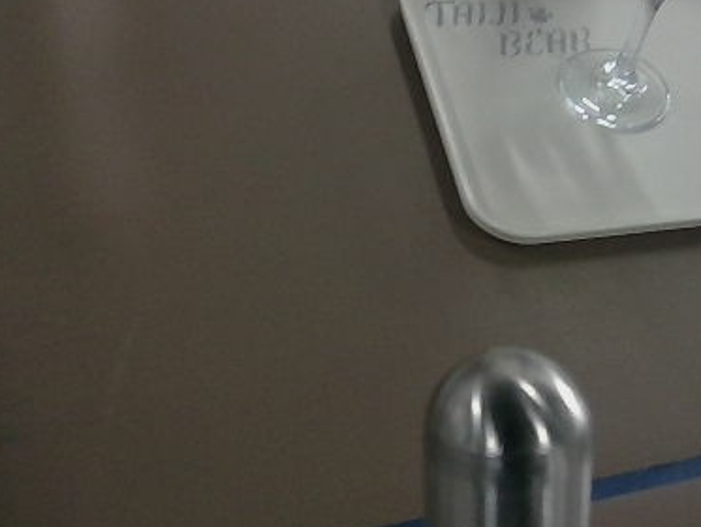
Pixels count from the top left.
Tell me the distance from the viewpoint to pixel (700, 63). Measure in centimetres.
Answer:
55.0
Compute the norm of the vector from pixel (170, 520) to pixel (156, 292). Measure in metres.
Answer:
0.111
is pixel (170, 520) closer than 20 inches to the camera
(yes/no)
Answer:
Yes
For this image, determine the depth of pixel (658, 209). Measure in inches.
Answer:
18.8
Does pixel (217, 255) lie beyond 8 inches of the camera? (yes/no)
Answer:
Yes
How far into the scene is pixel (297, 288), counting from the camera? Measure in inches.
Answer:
17.1
